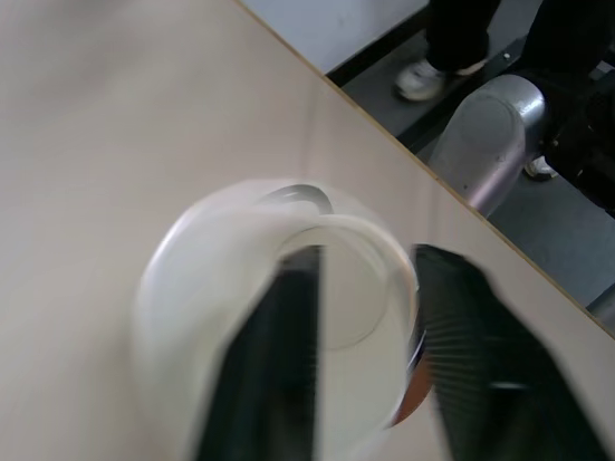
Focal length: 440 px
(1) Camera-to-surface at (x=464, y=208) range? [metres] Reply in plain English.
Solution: The surface at (x=464, y=208) appears at a camera distance of 0.283 m.
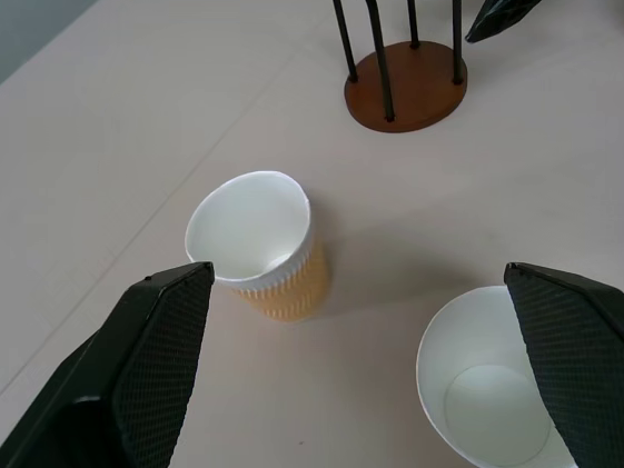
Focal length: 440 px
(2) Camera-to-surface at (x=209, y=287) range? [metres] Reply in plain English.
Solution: The surface at (x=209, y=287) appears at a camera distance of 0.100 m.
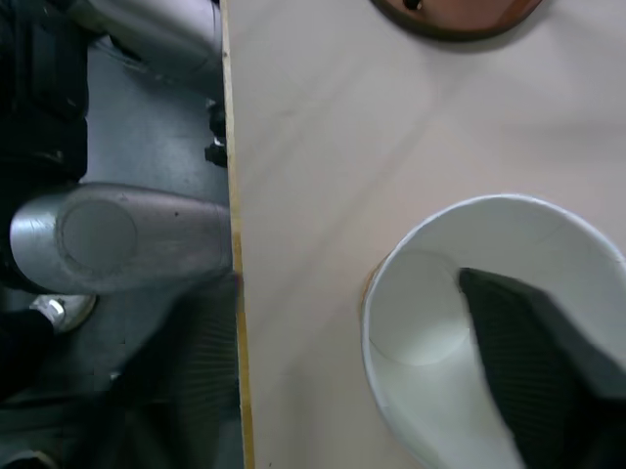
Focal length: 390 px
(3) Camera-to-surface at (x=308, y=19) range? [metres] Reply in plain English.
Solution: The surface at (x=308, y=19) appears at a camera distance of 0.190 m.
